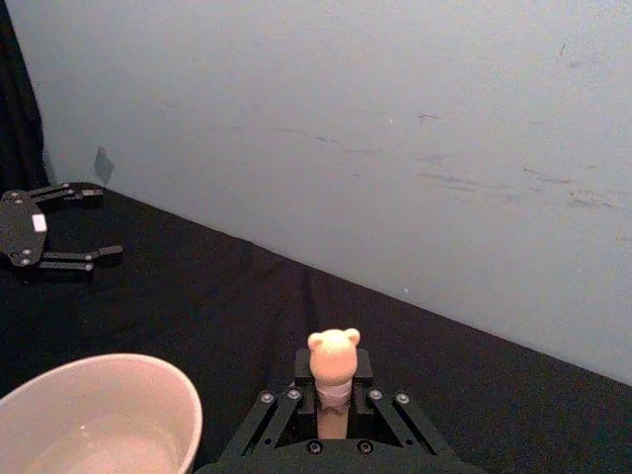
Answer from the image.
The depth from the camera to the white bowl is 282 mm.
